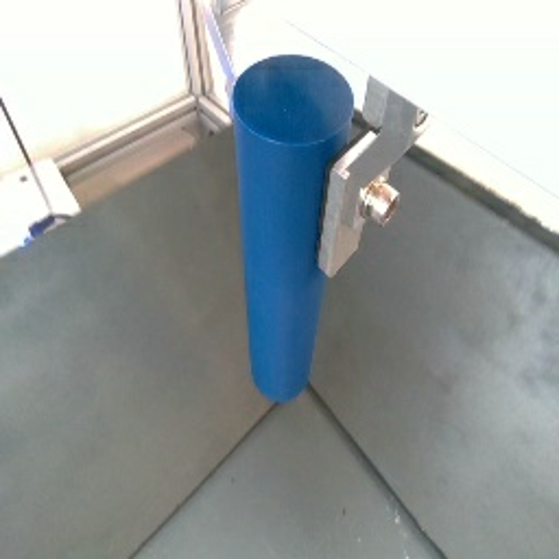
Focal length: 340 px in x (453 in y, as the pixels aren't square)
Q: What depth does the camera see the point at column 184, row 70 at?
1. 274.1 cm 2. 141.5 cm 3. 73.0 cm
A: 3. 73.0 cm
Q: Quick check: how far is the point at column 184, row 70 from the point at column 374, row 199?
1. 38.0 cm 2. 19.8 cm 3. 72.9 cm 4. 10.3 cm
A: 3. 72.9 cm
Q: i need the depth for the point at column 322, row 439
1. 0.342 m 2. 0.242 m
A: 1. 0.342 m
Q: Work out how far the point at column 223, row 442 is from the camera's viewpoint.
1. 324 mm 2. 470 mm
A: 1. 324 mm
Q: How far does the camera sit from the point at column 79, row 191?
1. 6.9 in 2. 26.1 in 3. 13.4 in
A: 2. 26.1 in
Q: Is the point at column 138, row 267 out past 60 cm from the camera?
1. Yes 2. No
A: 2. No
